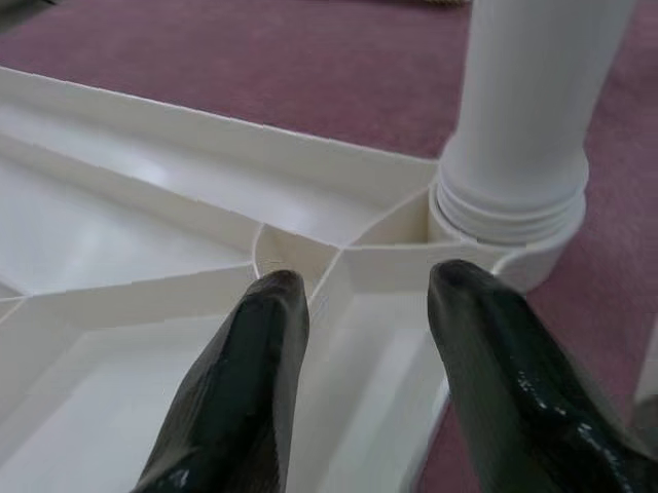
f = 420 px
Between pixel column 523, row 371 and pixel column 534, row 180, the nearer to the camera turns out to be pixel column 523, row 371.
The z-distance from the camera to pixel column 140, row 222 is 10.1 inches.
Pixel column 363, row 45 has a depth from the camera of 13.7 inches.
Of the two, pixel column 460, row 224 and pixel column 188, row 378, the one nearest the camera is pixel column 188, row 378.
The depth at pixel column 373, row 242 is 7.1 inches.
In the real scene, pixel column 363, row 45 and pixel column 460, row 224 are separated by 9.7 inches, point to point.
